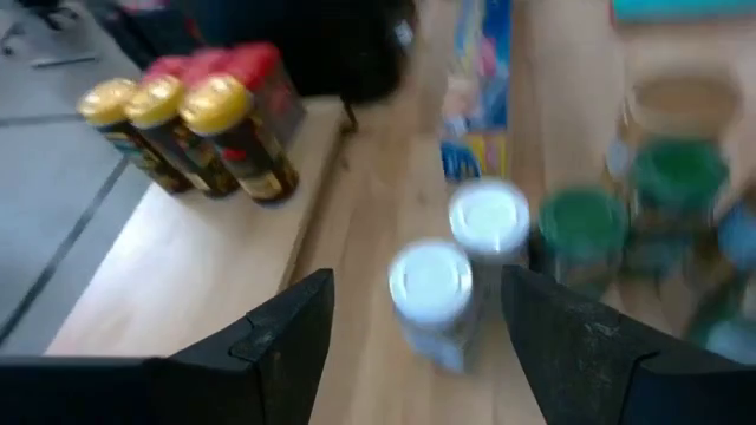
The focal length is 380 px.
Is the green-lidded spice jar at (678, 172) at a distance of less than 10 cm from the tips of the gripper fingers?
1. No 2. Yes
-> 1.
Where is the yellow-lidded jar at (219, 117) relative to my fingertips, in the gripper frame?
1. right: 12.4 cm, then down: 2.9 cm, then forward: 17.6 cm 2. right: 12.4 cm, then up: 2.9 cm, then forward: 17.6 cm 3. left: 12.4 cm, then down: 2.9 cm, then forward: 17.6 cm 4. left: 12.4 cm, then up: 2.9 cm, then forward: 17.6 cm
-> 4.
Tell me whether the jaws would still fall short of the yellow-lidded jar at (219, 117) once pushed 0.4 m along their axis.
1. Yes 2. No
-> 2.
